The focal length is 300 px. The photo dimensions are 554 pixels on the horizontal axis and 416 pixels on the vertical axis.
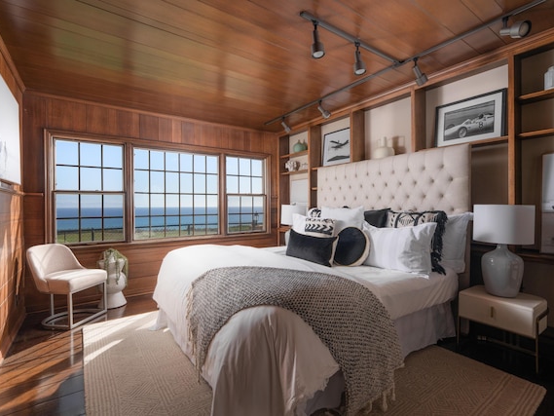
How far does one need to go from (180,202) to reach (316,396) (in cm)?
359

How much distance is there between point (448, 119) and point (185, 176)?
3.61 m

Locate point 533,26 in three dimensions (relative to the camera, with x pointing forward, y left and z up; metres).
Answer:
(2.21, -1.94, 1.37)

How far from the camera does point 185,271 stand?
7.74 feet

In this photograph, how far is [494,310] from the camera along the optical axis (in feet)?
7.19

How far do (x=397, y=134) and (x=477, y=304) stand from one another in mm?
2050

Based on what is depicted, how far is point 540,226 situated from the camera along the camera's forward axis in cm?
241

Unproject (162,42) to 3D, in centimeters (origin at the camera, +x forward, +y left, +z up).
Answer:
(244, 93, 135)

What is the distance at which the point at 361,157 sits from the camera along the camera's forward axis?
395 centimetres

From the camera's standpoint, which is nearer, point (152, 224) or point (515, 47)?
point (515, 47)

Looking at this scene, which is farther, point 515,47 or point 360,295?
point 515,47

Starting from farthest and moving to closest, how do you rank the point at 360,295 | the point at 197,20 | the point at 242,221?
the point at 242,221 → the point at 197,20 → the point at 360,295

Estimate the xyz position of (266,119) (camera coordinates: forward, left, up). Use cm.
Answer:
(462, 16, 138)

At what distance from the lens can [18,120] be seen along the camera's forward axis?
2.94 m

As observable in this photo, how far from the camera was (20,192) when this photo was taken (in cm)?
321

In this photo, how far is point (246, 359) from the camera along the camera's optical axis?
4.43 feet

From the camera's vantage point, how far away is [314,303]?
1553mm

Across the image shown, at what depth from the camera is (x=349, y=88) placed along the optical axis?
3.33 metres

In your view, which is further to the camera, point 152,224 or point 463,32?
point 152,224

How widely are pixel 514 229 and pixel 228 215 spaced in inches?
149

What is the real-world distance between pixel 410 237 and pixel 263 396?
1.67 meters

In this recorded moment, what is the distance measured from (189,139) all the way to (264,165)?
1.42 meters

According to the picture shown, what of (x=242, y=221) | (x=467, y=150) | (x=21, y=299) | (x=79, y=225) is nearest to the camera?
(x=467, y=150)
